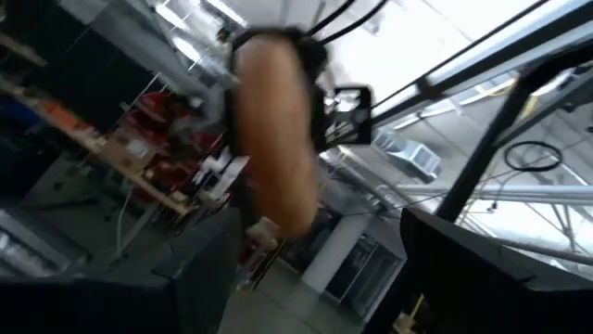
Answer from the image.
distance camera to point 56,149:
258.7 centimeters
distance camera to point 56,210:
278.9 centimeters
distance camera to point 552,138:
234.2 centimeters
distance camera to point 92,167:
350.2 centimeters
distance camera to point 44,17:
392.2 centimeters
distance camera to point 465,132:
325.8 centimeters
